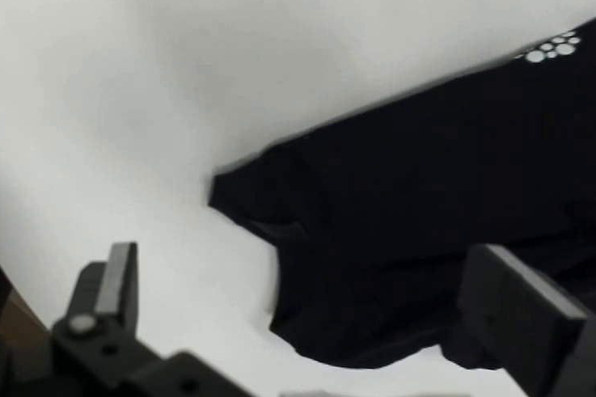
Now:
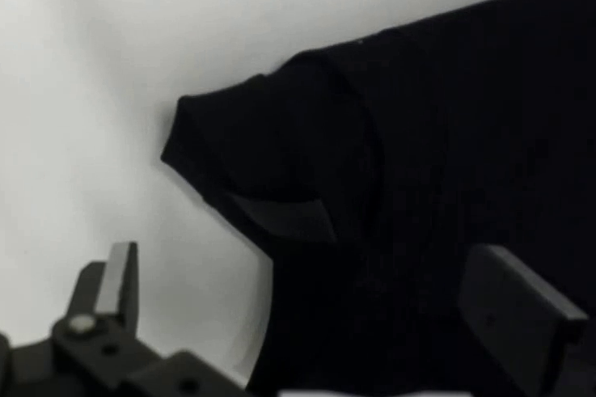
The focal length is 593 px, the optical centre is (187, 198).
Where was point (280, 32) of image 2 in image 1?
[265, 133]
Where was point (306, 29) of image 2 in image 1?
[279, 130]
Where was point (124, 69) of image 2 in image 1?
[182, 161]
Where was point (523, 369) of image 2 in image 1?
on the gripper
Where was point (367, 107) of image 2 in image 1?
[317, 168]
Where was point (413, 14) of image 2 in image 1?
[335, 116]
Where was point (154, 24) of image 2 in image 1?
[196, 137]
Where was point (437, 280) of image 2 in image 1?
[371, 249]
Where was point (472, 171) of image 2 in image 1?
[379, 191]
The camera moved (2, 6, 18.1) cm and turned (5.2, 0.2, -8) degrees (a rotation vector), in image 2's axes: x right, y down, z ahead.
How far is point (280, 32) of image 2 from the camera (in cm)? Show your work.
Same point in image 1: (265, 133)
Lens distortion: small
Without the rotation = (265, 133) rotated by (-5.2, -0.2, 8) degrees = (267, 198)
Parallax in y = 198 - 32 = 166 px
Pixels from centre = 198 - 198 = 0 px
Depth = (focal length * move down - pixels from centre * move ahead) / parallax = (593 * 6 - 0 * 18.1) / 166 = (3558 - 0) / 166 = 3558 / 166 = 21.4 cm
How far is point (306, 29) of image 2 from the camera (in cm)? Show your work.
Same point in image 1: (279, 130)
Lens distortion: small
Without the rotation = (279, 130) rotated by (-5.2, -0.2, 8) degrees = (281, 197)
Parallax in y = 197 - 29 = 168 px
Pixels from centre = 197 - 198 = -1 px
Depth = (focal length * move down - pixels from centre * move ahead) / parallax = (593 * 6 - (-1) * 18.1) / 168 = (3558 - (-18.1)) / 168 = 3576.1 / 168 = 21.3 cm
